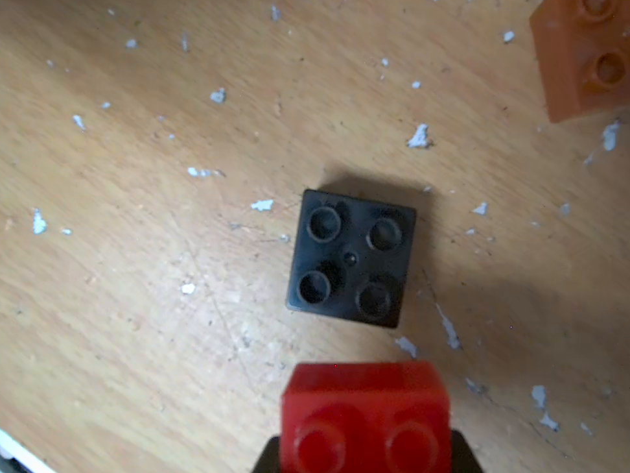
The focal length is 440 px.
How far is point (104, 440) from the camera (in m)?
0.14
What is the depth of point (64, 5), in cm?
14.2
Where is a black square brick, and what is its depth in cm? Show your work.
Location: (354, 236)
Edges: (294, 248), (407, 269)
Apparent size = sqrt((407 - 294)^2 + (269 - 248)^2) = 115 px
True size ≈ 3.1 cm
Distance = focal length * true size / apparent size = 440 * 3.1 / 115 = 11.9 cm
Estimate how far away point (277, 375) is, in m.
0.14
